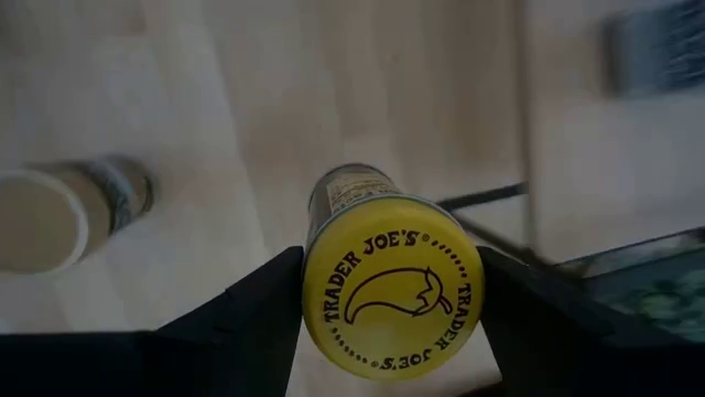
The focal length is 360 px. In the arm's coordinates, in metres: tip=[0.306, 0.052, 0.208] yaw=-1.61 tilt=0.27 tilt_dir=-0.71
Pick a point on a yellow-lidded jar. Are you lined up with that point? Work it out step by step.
Yellow-lidded jar: at (393, 286)
Going straight down, the gripper lands at: (390, 261)
Offset right in the image ≈ -0.005 m
Offset up in the image ≈ 0.002 m
Image right, in the arm's axes = (cos(yaw), sin(yaw)) = (cos(-1.61), sin(-1.61)) = (-0.039, -0.999)
Image up, in the arm's axes = (-sin(yaw), cos(yaw)) = (0.999, -0.039)
Move = offset right · image right + offset up · image up = -0.005 · (-0.039, -0.999) + 0.002 · (0.999, -0.039) = (0.002, 0.005) m
Target = tip + move = (0.306, 0.052) + (0.002, 0.005) = (0.308, 0.057) m
Length of the move = √(0.002² + 0.005²) = 0.005 m
Lined up (within 0.02 m)? 0.005 < 0.02, so yes
